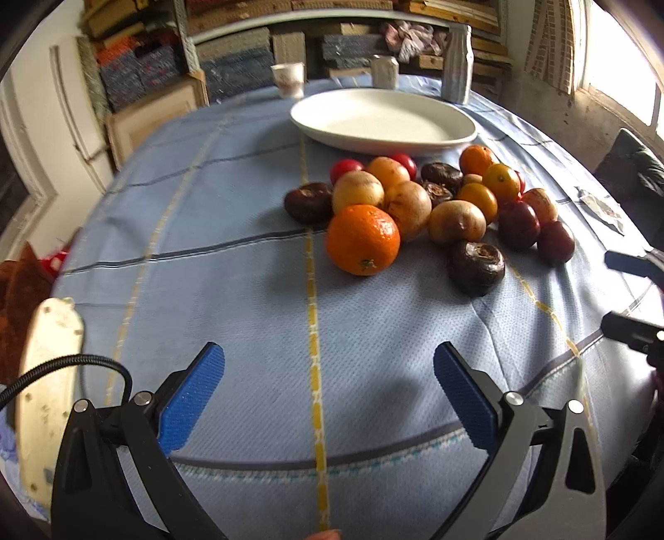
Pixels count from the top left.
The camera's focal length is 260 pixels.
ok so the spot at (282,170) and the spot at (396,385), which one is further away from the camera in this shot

The spot at (282,170).

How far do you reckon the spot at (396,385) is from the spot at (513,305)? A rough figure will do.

Roughly 10 cm.

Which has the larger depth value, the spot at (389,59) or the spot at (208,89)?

The spot at (208,89).

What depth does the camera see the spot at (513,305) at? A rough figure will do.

Roughly 14 cm.

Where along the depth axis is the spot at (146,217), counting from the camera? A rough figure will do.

Roughly 24 cm.

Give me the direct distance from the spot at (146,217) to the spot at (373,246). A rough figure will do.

Roughly 26 cm.

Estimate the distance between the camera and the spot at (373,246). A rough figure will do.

Roughly 14 cm.

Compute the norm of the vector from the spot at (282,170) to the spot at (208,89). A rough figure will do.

Roughly 131 cm.

